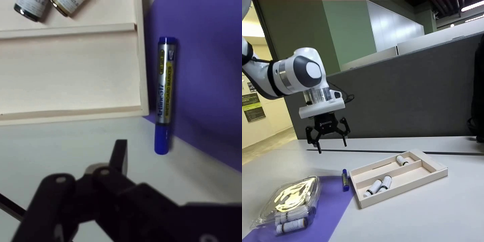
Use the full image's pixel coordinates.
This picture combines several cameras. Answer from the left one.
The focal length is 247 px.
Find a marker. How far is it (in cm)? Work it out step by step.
Location: (165, 94)
Endpoints: (161, 154), (168, 37)
Size in the image = √((168 - 161)² + (154 - 37)²) = 117 px
Real size ≈ 13.2 cm
Depth = focal length × real size / size in the image = 247 × 13.2 / 117 = 27.9 cm
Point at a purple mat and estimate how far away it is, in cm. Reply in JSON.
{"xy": [214, 84], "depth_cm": 27.7}
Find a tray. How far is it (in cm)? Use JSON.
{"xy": [60, 75], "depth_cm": 26.9}
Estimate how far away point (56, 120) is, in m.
0.267
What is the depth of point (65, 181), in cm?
10.5
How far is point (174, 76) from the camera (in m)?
0.275
